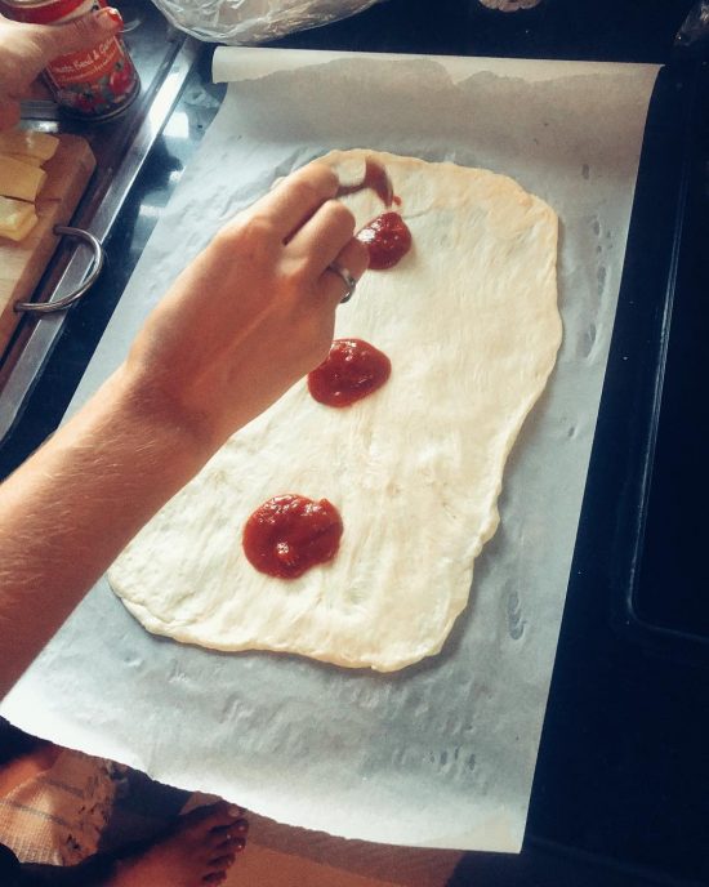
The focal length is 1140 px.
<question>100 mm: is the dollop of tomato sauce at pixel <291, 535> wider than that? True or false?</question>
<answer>false</answer>
